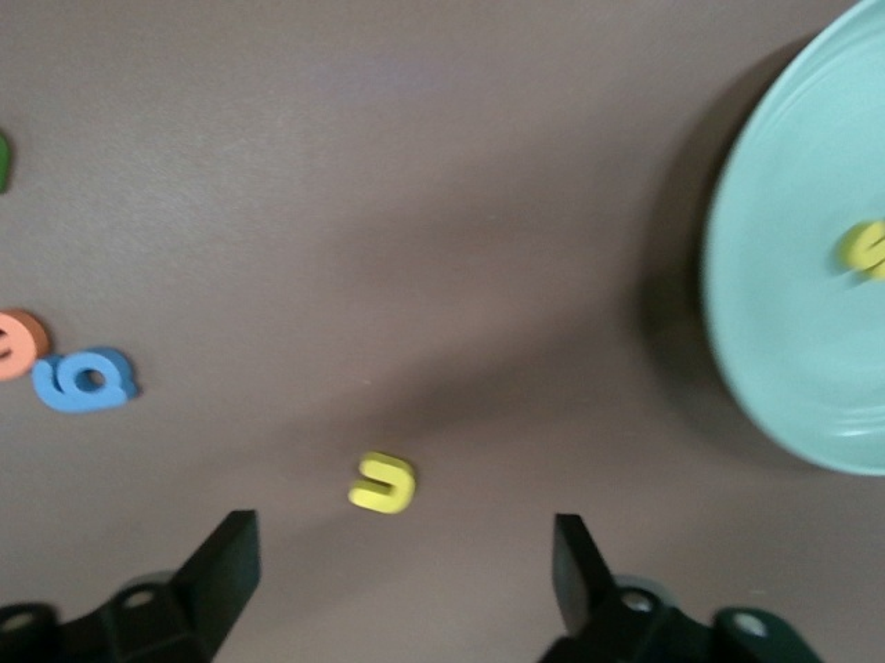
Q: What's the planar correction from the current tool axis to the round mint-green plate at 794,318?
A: Right by 16.3 cm / up by 5.8 cm
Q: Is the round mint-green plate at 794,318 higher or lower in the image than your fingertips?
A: Higher
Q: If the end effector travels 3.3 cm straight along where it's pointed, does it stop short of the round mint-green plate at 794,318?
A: Yes
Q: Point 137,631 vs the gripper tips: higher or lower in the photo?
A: Lower
